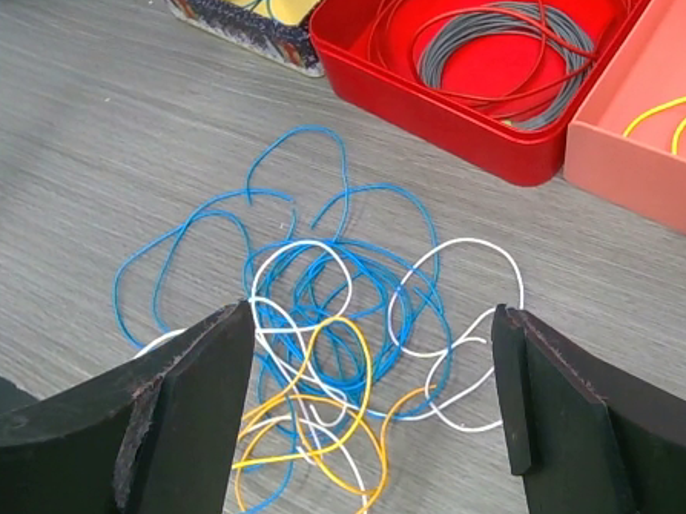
1. Relative to where the hand is now, is the grey coil at pixel [468, 26] left or right?
right
2. What advance is still needed to bring the fingertips level with the grey coil at pixel [468, 26]?
roughly 0.317 m
